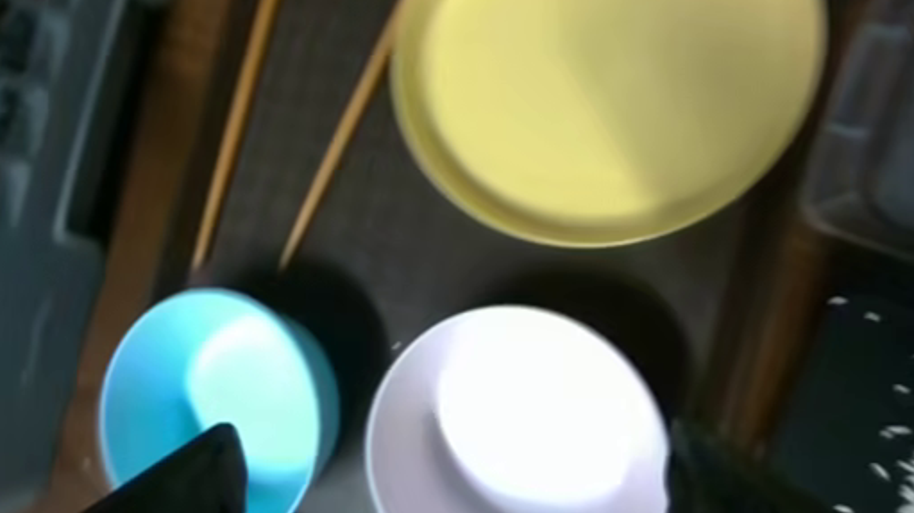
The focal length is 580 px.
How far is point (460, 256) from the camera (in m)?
0.285
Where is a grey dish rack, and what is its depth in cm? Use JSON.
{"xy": [6, 27], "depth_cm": 27.5}
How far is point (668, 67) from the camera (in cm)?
26.4
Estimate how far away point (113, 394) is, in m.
0.281
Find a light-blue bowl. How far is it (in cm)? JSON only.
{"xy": [217, 361], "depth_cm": 31.2}
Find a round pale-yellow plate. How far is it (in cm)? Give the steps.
Position in the image: (610, 59)
Opposite edges: (394, 93), (812, 93)
Size in pixels = 812 - 394 = 418 px
Actual size ≈ 18.1 cm
Distance = focal length * actual size / size in pixels = 580 * 18.1 / 418 = 25.1 cm
